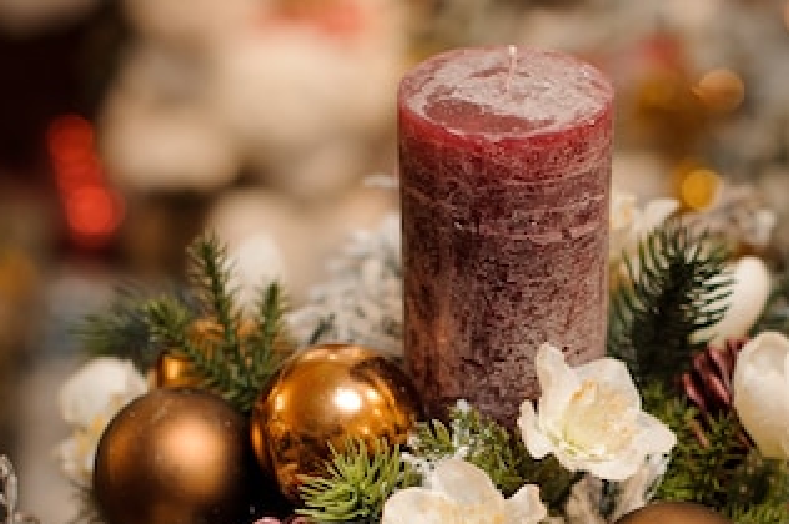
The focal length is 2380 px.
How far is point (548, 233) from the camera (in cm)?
78.7
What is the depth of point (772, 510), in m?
0.832
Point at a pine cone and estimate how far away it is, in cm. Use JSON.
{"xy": [720, 400], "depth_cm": 84.4}
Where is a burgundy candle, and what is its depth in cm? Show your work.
Position in the image: (500, 218)
Opposite edges: (490, 412), (515, 48)
Size in pixels = √((515 - 490)² + (412 - 48)²) = 365 px
Actual size ≈ 12.1 cm
Depth = focal length × actual size / size in pixels = 2380 × 12.1 / 365 = 78.9 cm
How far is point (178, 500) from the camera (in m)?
0.815
